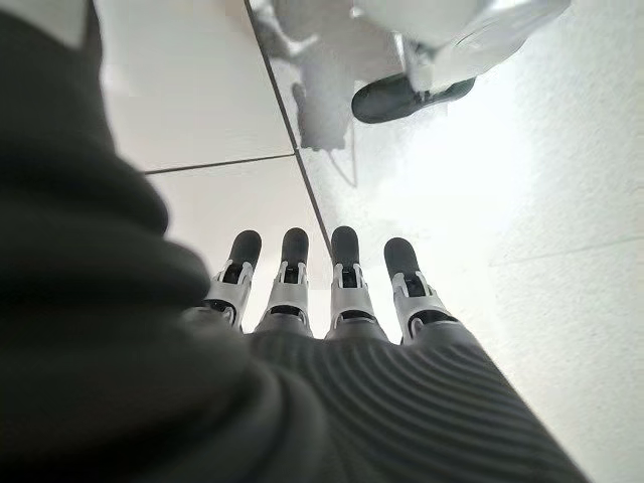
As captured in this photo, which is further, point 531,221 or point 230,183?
point 531,221

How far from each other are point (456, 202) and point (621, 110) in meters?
0.244

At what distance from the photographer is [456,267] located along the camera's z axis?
1.850 ft

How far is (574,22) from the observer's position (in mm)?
404

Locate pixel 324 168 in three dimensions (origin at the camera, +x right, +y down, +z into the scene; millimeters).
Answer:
(54, -147, 588)

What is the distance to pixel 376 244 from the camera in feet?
1.970

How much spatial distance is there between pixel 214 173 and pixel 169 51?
11.3 centimetres

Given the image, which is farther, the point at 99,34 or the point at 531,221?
the point at 531,221

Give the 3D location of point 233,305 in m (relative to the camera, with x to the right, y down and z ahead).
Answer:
(-0.018, 0.018, 0.087)

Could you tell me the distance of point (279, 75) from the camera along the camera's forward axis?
0.560 meters

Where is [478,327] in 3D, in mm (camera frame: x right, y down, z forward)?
(351, 162, 583)

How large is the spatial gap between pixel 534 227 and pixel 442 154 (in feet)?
0.636

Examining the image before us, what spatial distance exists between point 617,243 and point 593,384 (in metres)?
0.275

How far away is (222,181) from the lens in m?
0.298

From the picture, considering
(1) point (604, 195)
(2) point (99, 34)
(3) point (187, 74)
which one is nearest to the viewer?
(2) point (99, 34)

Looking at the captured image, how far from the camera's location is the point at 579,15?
0.399 metres

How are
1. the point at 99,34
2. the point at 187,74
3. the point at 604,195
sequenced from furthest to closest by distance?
the point at 604,195 → the point at 187,74 → the point at 99,34

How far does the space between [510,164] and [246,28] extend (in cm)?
46.4

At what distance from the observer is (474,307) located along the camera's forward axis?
0.575 metres

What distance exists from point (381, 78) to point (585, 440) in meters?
0.796

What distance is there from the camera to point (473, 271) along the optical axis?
55.6 centimetres

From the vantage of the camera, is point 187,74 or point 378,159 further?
point 378,159

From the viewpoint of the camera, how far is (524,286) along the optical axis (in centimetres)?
53.3
